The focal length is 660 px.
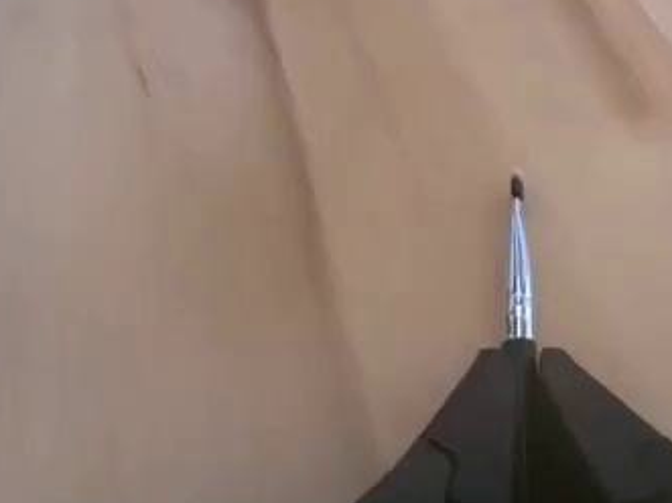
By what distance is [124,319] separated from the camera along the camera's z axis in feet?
0.452

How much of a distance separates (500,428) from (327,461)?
0.050 meters

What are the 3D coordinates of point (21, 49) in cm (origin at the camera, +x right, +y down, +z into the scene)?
(-7.6, -4.9, 17.8)

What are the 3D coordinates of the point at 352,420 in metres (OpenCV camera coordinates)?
(0.003, 0.031, 0.121)

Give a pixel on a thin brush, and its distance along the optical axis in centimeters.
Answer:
(518,268), 13.2 centimeters

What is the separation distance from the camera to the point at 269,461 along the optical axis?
0.119m

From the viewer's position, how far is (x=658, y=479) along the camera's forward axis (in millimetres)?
60

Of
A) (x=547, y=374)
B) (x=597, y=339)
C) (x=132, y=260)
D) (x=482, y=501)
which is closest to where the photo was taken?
(x=482, y=501)

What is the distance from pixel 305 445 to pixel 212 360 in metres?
0.025

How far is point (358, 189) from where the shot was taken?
0.482 feet

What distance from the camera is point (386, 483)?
0.210 feet

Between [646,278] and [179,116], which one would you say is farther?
[179,116]

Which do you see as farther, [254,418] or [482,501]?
[254,418]

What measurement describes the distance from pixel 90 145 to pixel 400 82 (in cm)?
7.3

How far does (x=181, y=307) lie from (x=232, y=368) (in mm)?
17

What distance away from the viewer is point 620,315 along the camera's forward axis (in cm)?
12.4

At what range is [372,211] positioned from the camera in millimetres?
144

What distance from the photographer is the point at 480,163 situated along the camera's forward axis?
147 mm
